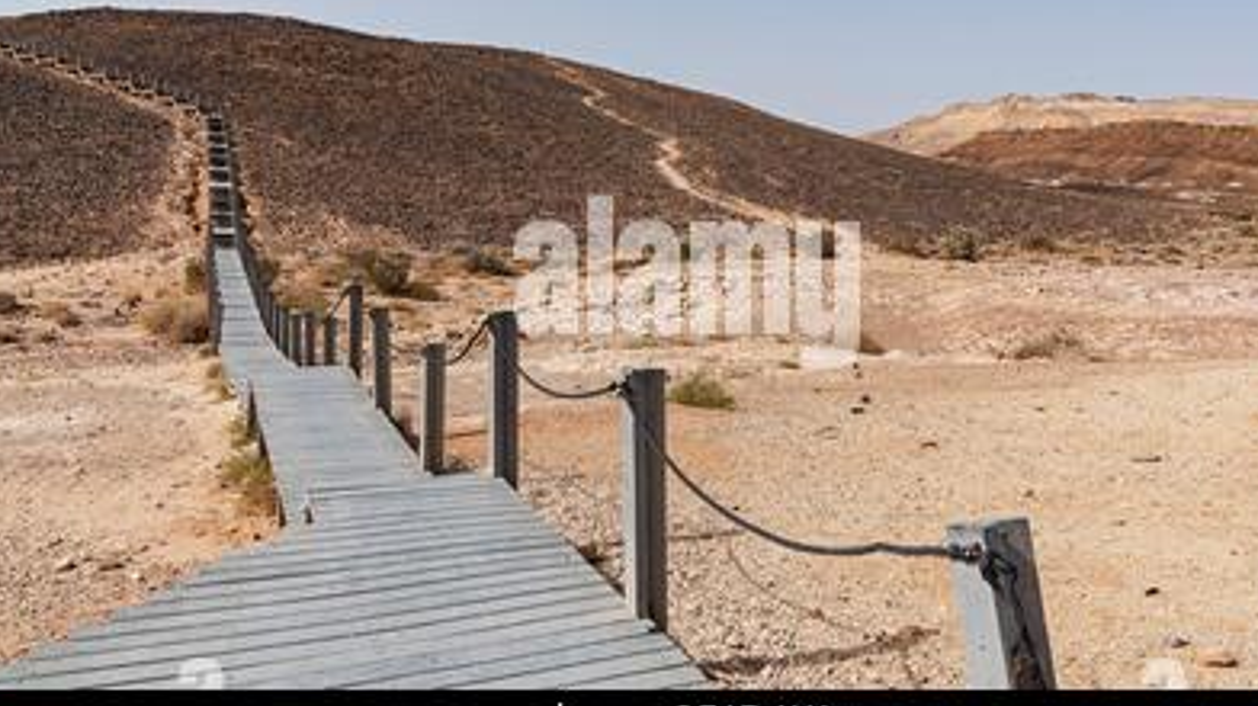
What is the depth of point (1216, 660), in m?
6.42
